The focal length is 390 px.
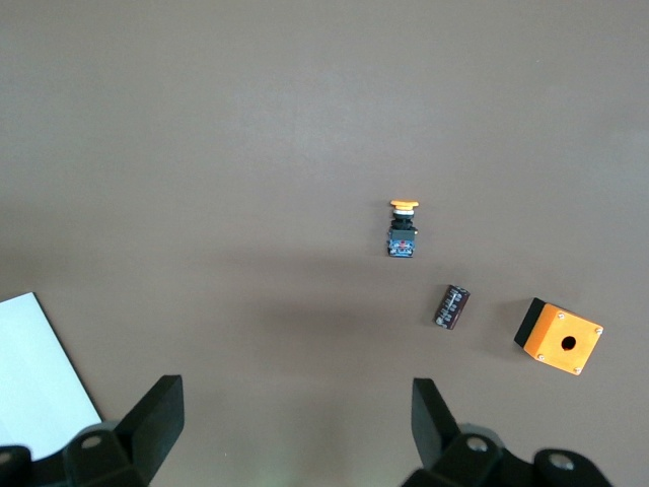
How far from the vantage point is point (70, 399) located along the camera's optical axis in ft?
1.923

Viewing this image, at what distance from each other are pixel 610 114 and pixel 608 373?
1.306 feet

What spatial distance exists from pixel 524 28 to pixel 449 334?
44.6 centimetres

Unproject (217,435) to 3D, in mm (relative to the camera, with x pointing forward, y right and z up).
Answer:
(638, -179, -312)

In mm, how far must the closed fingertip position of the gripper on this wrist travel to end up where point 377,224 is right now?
430

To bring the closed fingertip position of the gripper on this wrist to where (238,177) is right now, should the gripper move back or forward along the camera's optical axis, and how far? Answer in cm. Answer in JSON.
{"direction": "forward", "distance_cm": 40.1}

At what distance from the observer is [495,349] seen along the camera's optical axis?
0.610 metres

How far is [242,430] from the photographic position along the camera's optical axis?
2.087 feet

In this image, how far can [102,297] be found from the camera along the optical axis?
0.597 meters

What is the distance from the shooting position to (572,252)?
58.3 centimetres

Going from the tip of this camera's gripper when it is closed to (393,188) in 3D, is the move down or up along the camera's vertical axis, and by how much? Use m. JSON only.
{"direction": "up", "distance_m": 0.142}

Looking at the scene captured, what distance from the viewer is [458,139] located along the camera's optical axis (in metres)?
0.554

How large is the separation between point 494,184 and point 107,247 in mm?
577

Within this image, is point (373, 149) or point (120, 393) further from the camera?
point (120, 393)

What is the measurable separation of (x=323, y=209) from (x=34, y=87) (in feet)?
1.439

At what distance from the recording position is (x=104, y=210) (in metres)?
0.574

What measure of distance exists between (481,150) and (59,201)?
2.025 feet

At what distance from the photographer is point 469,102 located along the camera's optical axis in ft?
1.789

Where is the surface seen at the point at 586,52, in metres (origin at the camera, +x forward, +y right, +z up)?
(0.533, 0.356, 0.265)

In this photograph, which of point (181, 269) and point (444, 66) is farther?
point (181, 269)

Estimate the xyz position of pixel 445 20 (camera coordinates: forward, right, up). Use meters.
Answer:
(0.527, 0.160, 0.304)

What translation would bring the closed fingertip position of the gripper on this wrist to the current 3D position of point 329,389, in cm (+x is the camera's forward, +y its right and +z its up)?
(45.9, 1.4, -16.9)

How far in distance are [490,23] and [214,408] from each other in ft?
2.296

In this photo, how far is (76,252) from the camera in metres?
0.585
